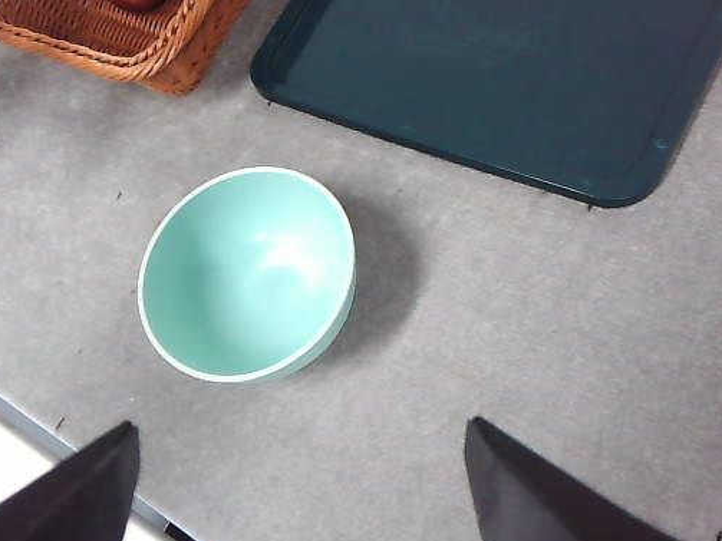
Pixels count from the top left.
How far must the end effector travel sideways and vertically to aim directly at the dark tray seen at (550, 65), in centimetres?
14.4 centimeters right, 5.5 centimeters up
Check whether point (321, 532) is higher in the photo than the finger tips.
No
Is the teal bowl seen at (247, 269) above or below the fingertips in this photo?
Above
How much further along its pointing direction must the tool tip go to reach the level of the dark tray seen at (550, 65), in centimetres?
29.3 centimeters
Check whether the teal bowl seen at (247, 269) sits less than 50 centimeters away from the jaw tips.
Yes
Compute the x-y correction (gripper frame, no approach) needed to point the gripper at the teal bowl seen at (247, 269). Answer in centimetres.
3.3 centimeters left, 6.1 centimeters down
